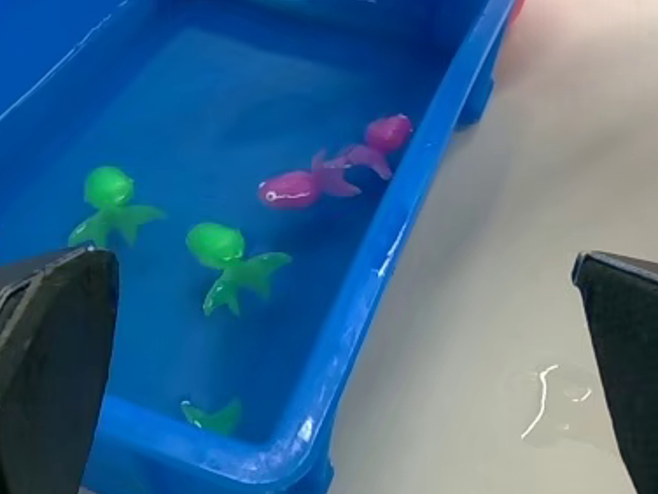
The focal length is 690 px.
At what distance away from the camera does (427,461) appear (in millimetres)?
225

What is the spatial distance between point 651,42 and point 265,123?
259mm

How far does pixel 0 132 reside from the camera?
28.1 cm

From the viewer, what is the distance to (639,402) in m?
0.084

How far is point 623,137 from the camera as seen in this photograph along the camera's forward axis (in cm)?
36.5

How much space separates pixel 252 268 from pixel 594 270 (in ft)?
0.543

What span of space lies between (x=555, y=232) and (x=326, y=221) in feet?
0.347

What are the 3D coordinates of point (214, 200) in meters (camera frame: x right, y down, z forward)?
(-0.047, -0.019, 0.282)

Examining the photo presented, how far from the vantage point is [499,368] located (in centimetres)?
25.2

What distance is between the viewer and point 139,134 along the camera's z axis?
307 millimetres

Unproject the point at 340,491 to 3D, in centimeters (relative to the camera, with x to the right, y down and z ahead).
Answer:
(0.4, 7.8, 21.5)

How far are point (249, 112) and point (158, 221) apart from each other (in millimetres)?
83

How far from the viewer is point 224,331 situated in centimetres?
24.0

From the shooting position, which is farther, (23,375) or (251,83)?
(251,83)

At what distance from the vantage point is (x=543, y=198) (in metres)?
0.328

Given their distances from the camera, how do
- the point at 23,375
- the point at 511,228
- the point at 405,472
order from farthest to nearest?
the point at 511,228 > the point at 405,472 > the point at 23,375

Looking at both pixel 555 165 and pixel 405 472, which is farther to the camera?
pixel 555 165

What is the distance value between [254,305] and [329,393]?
0.094m

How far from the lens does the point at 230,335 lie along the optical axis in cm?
23.9

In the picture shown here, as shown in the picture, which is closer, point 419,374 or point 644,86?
point 419,374

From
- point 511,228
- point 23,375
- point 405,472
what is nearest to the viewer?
point 23,375

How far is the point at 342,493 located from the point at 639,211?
0.671ft

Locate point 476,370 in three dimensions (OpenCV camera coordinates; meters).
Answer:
(0.054, 0.045, 0.251)
